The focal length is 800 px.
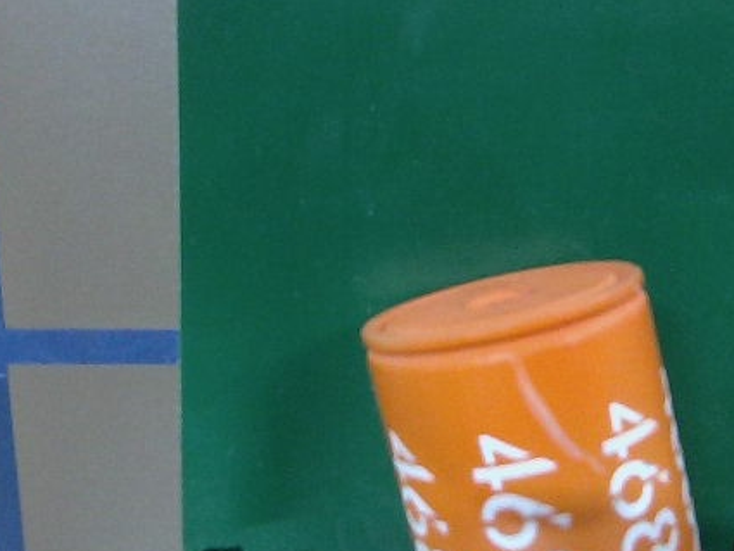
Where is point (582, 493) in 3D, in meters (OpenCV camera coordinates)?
(0.033, 0.033, 0.121)

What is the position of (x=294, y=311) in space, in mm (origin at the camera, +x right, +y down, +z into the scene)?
(-13, 7, 150)

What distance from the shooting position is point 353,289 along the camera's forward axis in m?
0.15

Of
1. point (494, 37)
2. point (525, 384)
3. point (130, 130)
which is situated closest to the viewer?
point (525, 384)

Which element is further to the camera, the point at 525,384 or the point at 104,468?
the point at 104,468

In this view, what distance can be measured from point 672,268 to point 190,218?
8.8cm

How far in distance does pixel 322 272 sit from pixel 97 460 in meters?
0.12

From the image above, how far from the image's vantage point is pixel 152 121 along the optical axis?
0.22 metres

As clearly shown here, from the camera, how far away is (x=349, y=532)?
15.5 cm

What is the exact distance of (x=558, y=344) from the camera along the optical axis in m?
0.12

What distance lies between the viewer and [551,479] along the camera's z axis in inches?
4.75

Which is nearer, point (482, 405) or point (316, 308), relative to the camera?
point (482, 405)

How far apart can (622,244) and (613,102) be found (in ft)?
0.08

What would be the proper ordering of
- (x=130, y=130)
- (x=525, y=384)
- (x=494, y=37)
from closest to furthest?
(x=525, y=384)
(x=494, y=37)
(x=130, y=130)

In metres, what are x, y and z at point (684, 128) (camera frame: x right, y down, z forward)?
(0.056, -0.026, 0.139)

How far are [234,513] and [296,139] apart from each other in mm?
72

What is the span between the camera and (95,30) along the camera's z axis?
8.53 inches

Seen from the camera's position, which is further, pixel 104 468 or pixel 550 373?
pixel 104 468

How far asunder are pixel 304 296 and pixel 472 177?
38 millimetres

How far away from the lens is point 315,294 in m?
0.15

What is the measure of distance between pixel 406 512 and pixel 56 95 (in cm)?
15.0

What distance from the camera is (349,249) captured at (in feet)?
0.48

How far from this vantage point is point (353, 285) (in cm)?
14.9
